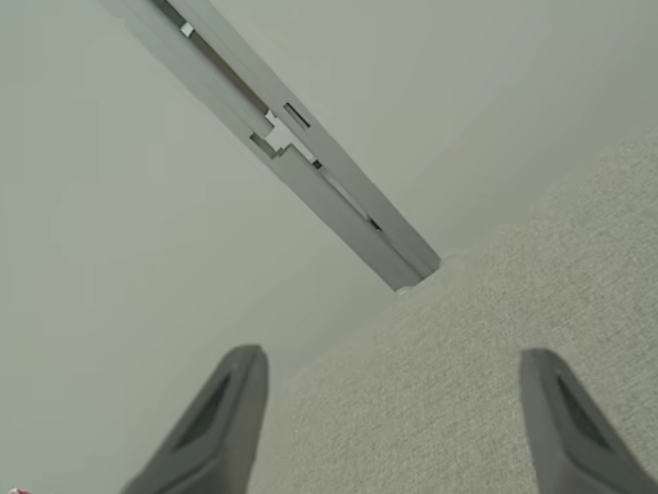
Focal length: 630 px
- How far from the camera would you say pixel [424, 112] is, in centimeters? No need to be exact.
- 71 cm
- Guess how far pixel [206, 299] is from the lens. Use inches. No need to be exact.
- 33 in
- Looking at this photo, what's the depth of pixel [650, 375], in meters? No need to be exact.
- 0.24 m
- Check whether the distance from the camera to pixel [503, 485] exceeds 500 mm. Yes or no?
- no
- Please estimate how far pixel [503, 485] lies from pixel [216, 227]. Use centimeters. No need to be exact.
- 60 cm
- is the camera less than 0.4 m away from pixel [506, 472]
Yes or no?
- yes
